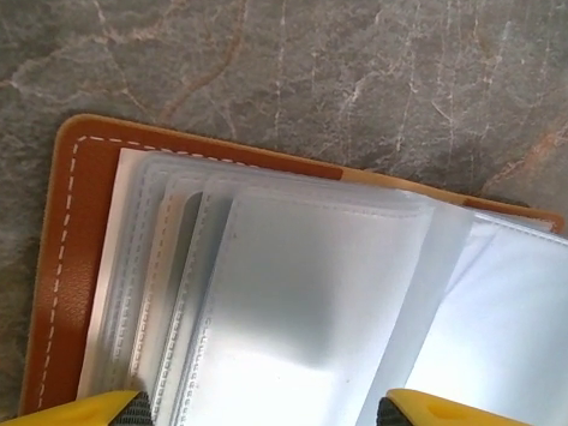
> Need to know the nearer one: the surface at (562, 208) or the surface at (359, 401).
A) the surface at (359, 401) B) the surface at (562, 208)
A) the surface at (359, 401)
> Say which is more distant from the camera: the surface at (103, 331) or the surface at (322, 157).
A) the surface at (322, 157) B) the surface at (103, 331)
A) the surface at (322, 157)
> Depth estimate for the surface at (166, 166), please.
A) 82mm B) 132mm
A) 82mm
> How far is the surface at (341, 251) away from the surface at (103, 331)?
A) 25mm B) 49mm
B) 49mm
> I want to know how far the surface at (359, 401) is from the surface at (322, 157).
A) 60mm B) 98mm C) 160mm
A) 60mm
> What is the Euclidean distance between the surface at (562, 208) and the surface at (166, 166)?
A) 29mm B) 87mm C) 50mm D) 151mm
D) 151mm
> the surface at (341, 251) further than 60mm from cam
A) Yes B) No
A) Yes
